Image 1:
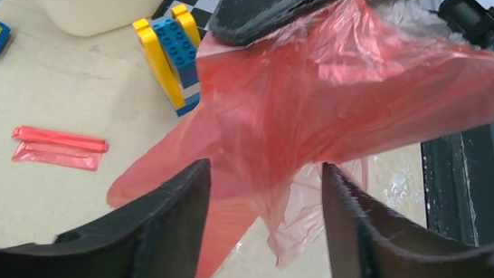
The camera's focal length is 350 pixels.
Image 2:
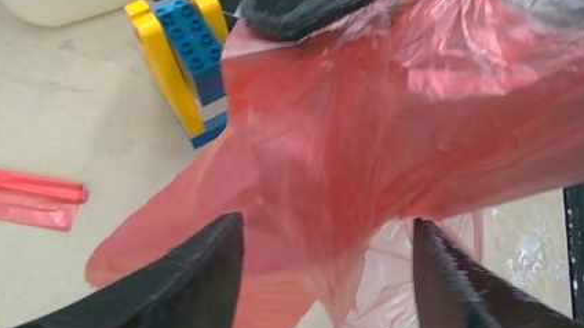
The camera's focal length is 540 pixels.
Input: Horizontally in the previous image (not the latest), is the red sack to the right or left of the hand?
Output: Right
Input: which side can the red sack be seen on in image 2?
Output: Right
